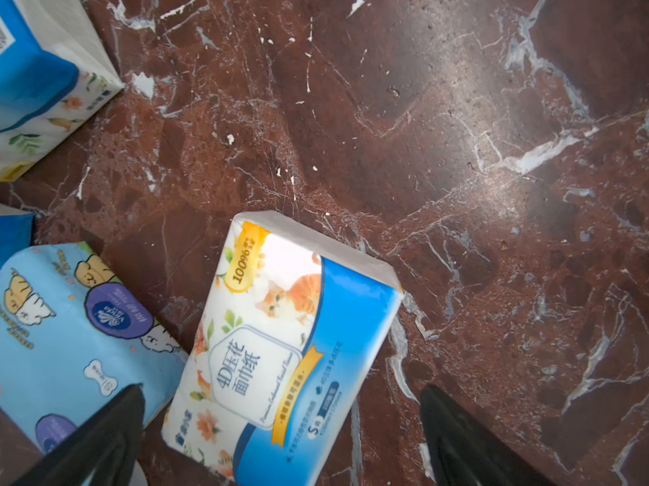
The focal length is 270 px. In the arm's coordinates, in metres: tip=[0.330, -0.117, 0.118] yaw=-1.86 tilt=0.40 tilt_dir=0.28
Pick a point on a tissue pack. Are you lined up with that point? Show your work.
Tissue pack: at (303, 304)
Going straight down, the gripper lands at: (303, 345)
Offset right in the picture ≈ 0.000 m
Offset up in the picture ≈ 0.019 m
Picture right, in the arm's axes = (cos(yaw), sin(yaw)) = (cos(-1.86), sin(-1.86)) = (-0.285, -0.958)
Picture up, in the arm's axes = (-sin(yaw), cos(yaw)) = (0.958, -0.285)
Move = offset right × picture right + offset up × picture up = 0.000 × (-0.285, -0.958) + 0.019 × (0.958, -0.285) = (0.018, -0.005) m
Target = tip + move = (0.330, -0.117) + (0.018, -0.005) = (0.348, -0.122) m
Distance to move = √(0.018² + (-0.005)²) = 0.019 m
Lined up (within 0.02 m)? 0.019 < 0.02, so yes
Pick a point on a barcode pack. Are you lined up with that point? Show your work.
Barcode pack: at (9, 75)
Going straight down, the gripper lands at: (303, 345)
Offset right in the picture ≈ -0.166 m
Offset up in the picture ≈ 0.129 m
Picture right, in the arm's axes = (cos(yaw), sin(yaw)) = (cos(-1.86), sin(-1.86)) = (-0.285, -0.958)
Picture up, in the arm's axes = (-sin(yaw), cos(yaw)) = (0.958, -0.285)
Move = offset right × picture right + offset up × picture up = -0.166 × (-0.285, -0.958) + 0.129 × (0.958, -0.285) = (0.171, 0.122) m
Target = tip + move = (0.330, -0.117) + (0.171, 0.122) = (0.501, 0.005) m
Distance to move = √(0.171² + 0.122²) = 0.210 m
Lined up (within 0.02 m)? 0.210 ≥ 0.02, so no
